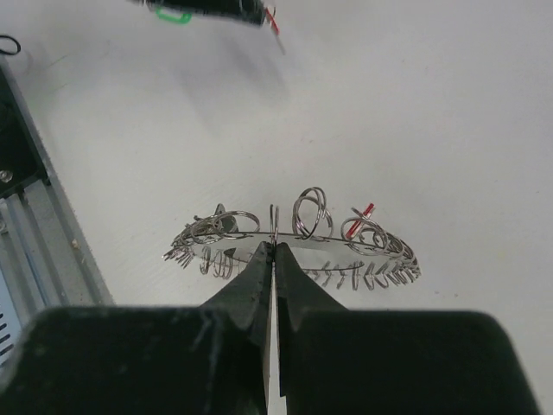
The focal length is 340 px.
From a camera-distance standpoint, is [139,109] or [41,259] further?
[139,109]

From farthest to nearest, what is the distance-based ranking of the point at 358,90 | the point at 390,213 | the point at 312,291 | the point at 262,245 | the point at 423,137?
the point at 358,90
the point at 423,137
the point at 390,213
the point at 262,245
the point at 312,291

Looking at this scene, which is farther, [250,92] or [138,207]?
[250,92]

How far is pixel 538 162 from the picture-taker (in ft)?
1.079

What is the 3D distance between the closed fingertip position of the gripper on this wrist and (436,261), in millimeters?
220

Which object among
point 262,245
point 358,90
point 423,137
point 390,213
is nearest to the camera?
point 262,245

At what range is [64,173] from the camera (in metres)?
0.370

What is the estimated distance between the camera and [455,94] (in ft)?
1.176

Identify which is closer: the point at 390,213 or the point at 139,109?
the point at 390,213

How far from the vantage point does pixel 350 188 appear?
0.337 m

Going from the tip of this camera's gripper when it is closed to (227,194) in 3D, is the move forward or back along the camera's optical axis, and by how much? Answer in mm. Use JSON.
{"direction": "forward", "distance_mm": 196}

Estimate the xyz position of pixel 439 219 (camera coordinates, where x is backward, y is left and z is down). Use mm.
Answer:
(-321, -155, 9)

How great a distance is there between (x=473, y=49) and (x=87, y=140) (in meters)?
0.448

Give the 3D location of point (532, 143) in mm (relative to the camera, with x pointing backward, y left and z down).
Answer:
(-335, -257, -67)

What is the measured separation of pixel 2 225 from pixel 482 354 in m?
0.454

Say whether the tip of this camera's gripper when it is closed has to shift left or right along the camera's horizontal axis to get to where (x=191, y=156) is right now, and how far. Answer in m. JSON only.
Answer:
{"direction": "left", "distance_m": 0.092}

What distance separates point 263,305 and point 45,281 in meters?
0.347

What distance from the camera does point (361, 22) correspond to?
39.8 cm

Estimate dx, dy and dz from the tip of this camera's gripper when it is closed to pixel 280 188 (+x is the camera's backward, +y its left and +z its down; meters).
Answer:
(-0.194, -0.004, -0.040)

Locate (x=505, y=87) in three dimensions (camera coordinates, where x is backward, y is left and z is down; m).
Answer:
(-0.356, -0.244, -0.131)

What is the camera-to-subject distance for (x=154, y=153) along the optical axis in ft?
1.208

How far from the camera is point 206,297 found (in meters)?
0.317

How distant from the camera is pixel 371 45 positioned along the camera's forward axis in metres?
0.387

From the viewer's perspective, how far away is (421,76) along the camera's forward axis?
1.211ft

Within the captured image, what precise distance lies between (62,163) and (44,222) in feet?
0.223

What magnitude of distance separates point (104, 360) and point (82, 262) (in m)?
0.362

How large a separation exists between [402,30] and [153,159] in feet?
1.055
